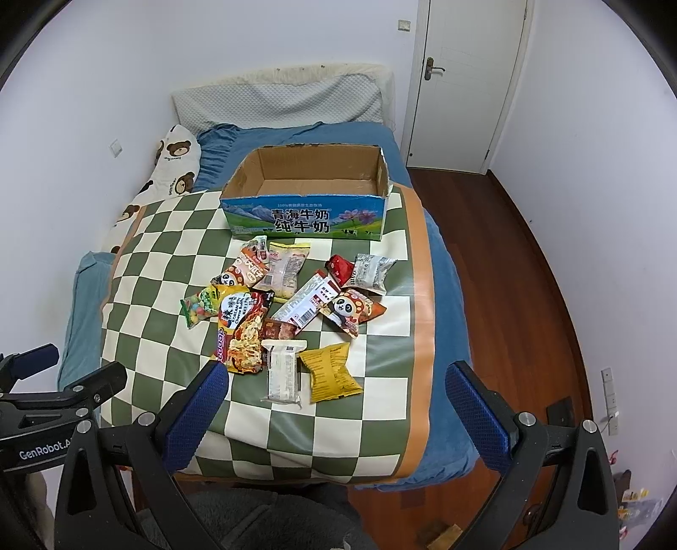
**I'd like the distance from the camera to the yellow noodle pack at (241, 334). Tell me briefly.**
The distance from the camera to the yellow noodle pack at (241, 334) is 42.8 cm.

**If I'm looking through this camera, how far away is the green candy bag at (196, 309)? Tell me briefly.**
Along the camera's viewing axis, the green candy bag at (196, 309) is 46.8 cm out.

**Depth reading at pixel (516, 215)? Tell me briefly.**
The distance between the lens and pixel (516, 215) is 171.0 cm.

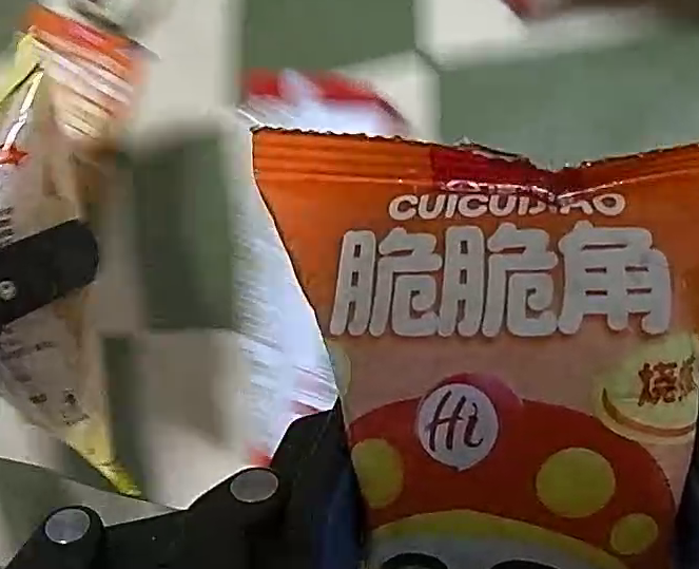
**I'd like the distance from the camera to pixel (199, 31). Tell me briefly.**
The distance from the camera to pixel (199, 31) is 24.1 cm.

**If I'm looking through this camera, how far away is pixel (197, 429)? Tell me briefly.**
Along the camera's viewing axis, pixel (197, 429) is 24.3 cm out.

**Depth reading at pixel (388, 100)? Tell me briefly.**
The distance between the lens and pixel (388, 100) is 19.3 cm.

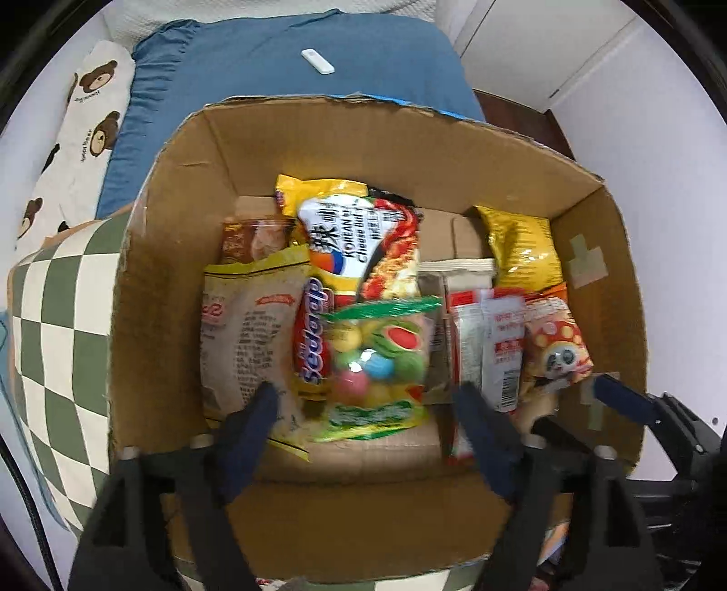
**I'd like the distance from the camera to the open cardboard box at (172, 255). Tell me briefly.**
The distance from the camera to the open cardboard box at (172, 255) is 13.5 cm.

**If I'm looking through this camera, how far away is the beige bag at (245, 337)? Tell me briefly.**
Along the camera's viewing axis, the beige bag at (245, 337) is 14.1 cm out.

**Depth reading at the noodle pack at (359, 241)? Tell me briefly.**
The distance between the lens and the noodle pack at (359, 241) is 17.9 cm.

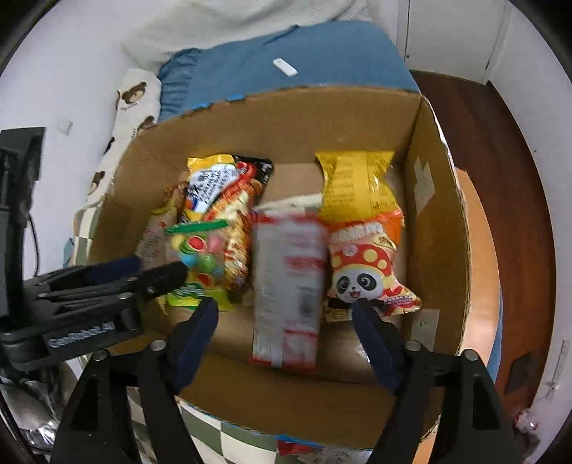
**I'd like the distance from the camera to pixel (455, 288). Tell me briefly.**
The distance from the camera to pixel (455, 288) is 9.4 cm.

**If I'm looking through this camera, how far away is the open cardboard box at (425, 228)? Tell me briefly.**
Along the camera's viewing axis, the open cardboard box at (425, 228) is 14.7 cm out.

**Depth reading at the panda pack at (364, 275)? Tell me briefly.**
The distance between the lens and the panda pack at (364, 275) is 14.7 cm.

